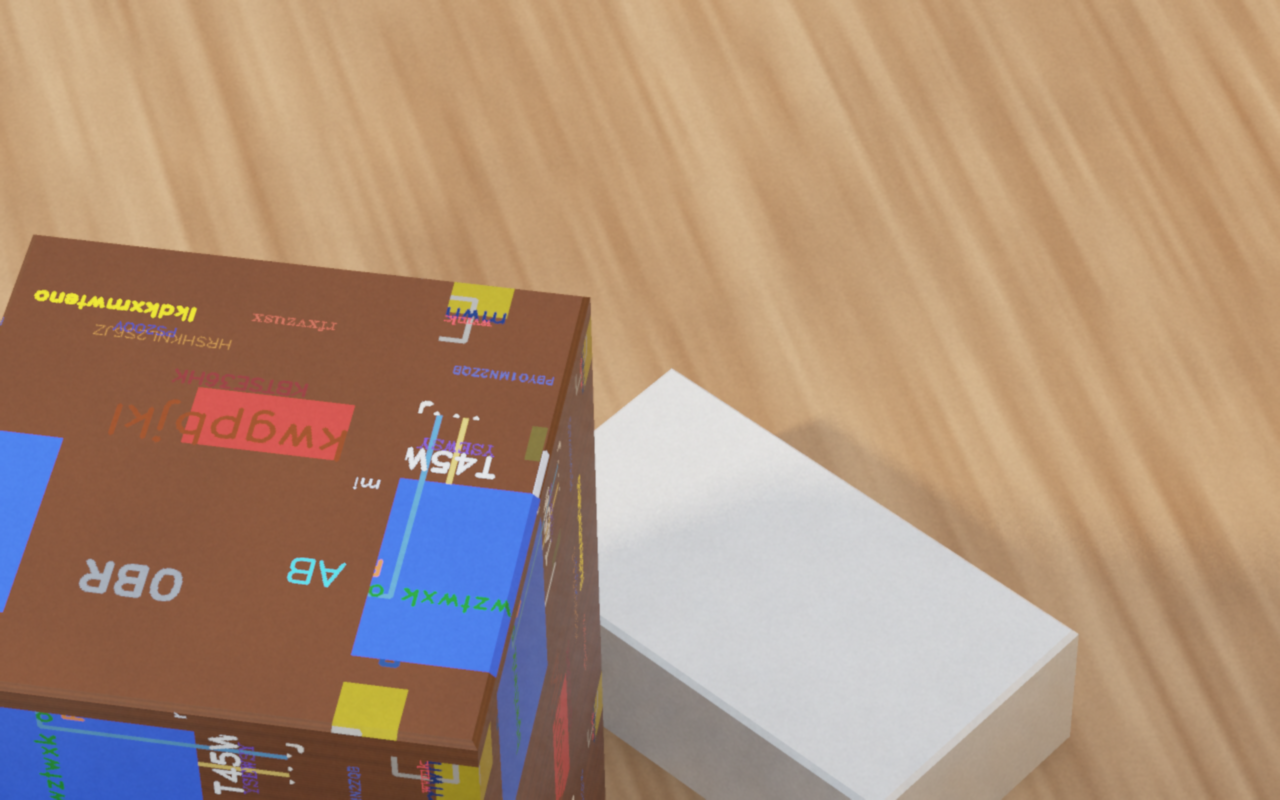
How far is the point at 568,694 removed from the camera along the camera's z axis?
0.585m

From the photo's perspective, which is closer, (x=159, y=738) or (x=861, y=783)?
(x=159, y=738)

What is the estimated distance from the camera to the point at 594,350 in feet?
2.381

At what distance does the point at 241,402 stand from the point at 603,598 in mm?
118

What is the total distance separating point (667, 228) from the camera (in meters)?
0.744

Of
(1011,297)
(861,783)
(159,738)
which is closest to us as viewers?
(159,738)

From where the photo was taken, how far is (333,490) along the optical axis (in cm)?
54.1

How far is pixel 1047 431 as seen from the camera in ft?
2.338

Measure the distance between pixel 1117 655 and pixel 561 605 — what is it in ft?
0.454

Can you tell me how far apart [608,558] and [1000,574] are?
2.60 inches

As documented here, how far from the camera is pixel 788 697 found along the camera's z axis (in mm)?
645

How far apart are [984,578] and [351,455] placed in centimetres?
14.3

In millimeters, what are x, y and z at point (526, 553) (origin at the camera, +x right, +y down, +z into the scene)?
(-13, 18, 535)

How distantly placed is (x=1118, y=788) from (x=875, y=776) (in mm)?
47

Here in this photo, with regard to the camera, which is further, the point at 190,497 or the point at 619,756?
the point at 619,756

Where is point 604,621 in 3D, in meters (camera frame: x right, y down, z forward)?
(-0.005, 0.032, 0.655)

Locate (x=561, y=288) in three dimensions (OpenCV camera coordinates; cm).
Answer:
(-1.3, -1.8, 73.5)

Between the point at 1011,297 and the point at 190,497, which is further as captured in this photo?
the point at 1011,297

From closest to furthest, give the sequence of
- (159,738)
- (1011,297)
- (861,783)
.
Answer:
(159,738) → (861,783) → (1011,297)

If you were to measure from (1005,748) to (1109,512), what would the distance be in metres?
0.060

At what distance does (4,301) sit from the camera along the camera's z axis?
0.735 meters

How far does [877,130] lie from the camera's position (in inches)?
29.90

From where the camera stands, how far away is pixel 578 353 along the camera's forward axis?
1.834 ft
